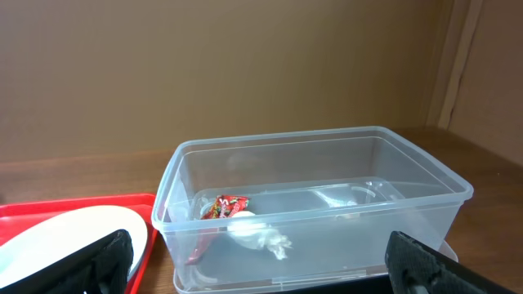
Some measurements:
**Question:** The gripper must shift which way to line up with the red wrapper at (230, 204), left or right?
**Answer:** left

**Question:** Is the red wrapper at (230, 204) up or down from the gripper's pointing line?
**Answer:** down

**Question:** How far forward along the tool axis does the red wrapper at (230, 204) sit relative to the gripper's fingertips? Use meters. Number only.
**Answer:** 0.247

